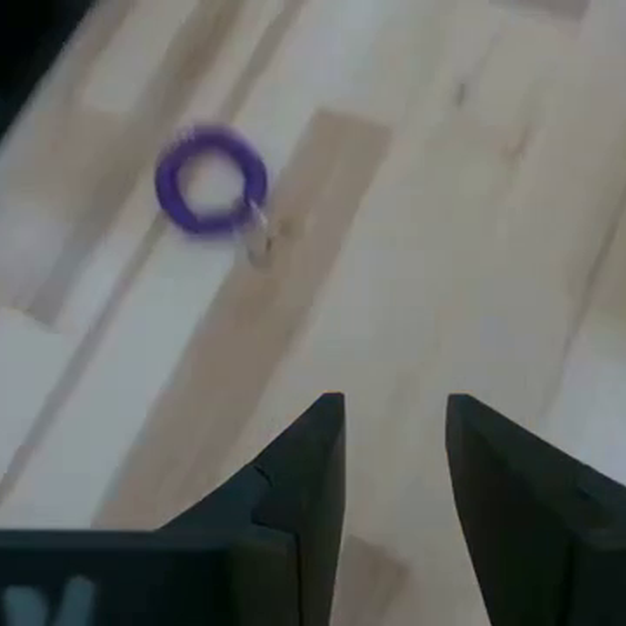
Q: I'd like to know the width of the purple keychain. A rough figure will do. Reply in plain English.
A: Side to side, the width of the purple keychain is about 2 inches.
